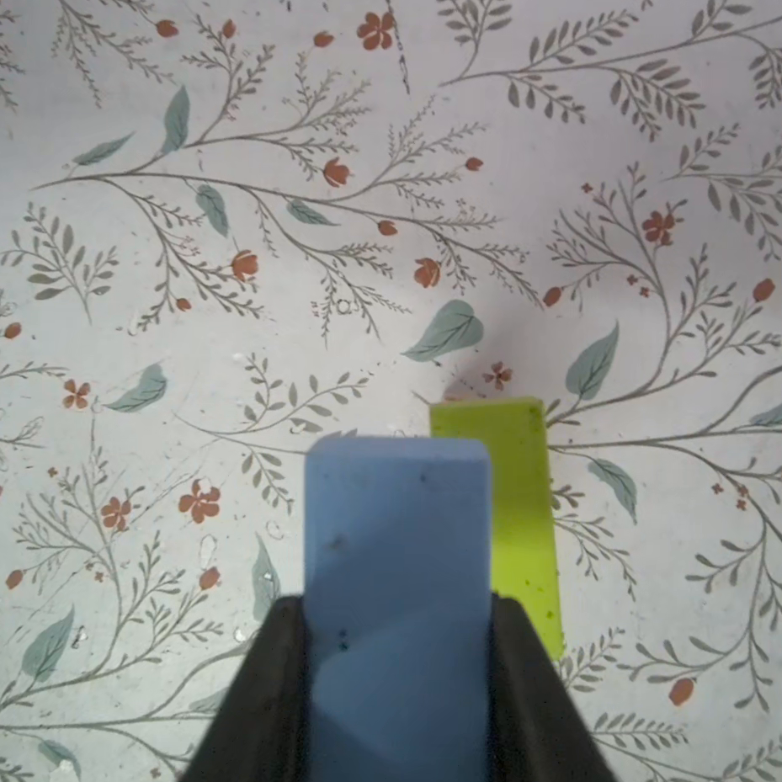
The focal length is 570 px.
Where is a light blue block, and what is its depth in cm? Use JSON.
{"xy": [396, 497], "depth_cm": 8.4}
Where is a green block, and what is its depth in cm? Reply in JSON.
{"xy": [524, 482], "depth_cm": 14.1}
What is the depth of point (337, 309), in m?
0.237
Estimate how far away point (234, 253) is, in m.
0.241
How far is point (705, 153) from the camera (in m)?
0.234
